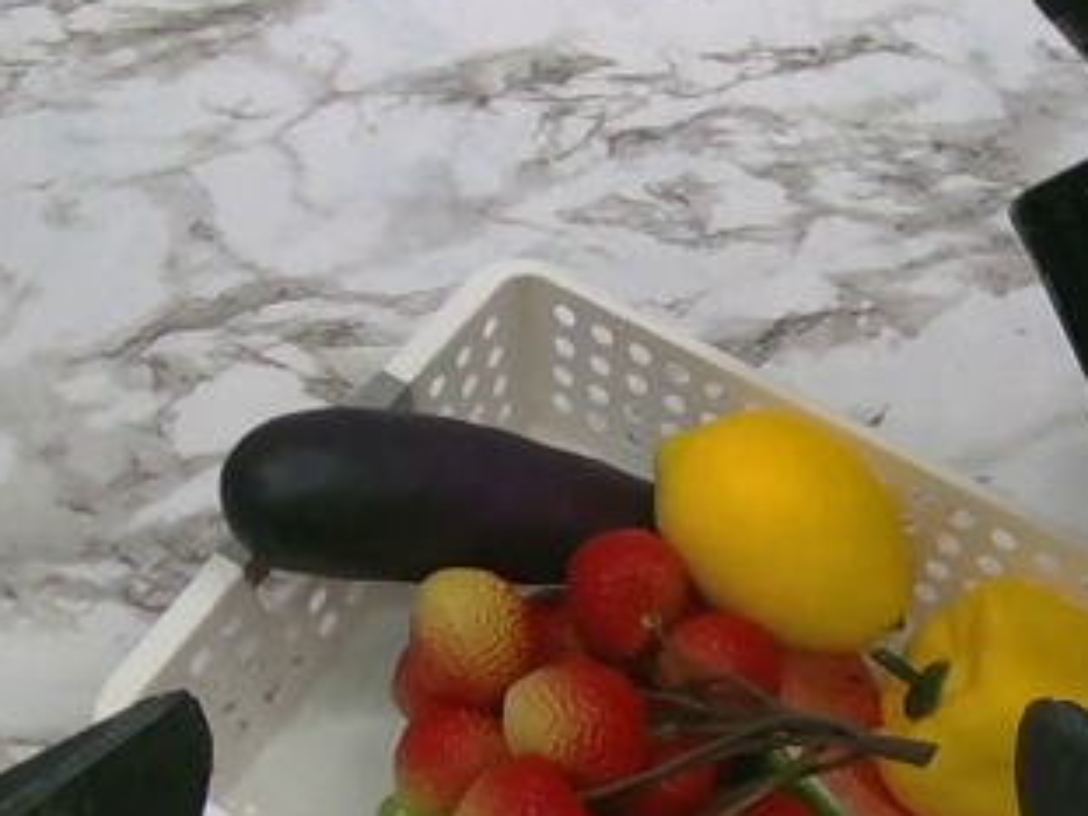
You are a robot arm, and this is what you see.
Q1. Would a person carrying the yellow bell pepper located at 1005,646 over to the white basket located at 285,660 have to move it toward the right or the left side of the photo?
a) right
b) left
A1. b

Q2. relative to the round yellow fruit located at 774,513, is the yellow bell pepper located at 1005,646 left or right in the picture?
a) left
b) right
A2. b

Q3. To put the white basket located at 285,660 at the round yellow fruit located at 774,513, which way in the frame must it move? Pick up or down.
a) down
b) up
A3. b

